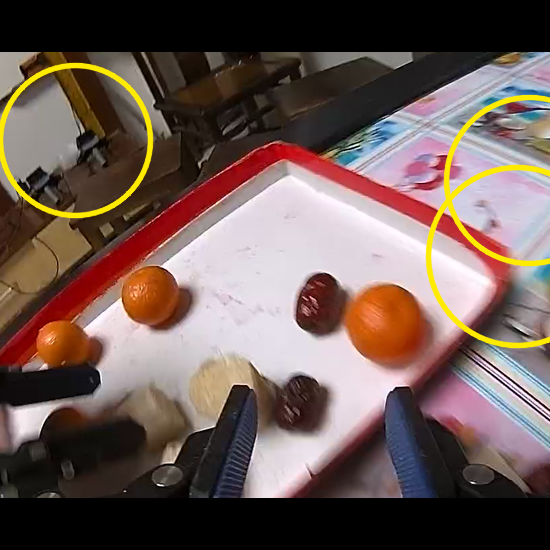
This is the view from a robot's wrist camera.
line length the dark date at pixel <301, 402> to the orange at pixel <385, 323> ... 5.0 cm.
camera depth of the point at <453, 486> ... 6.8 cm.
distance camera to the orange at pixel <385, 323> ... 17.0 cm.
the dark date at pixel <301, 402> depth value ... 17.4 cm.
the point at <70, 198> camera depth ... 152.2 cm.
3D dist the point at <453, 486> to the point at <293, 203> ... 24.5 cm.
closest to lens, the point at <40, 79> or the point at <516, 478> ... The point at <516, 478>.
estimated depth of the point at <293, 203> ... 29.4 cm.
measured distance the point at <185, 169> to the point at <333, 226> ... 92.5 cm.
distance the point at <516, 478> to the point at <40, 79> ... 207.7 cm.
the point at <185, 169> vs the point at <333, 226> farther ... The point at <185, 169>.
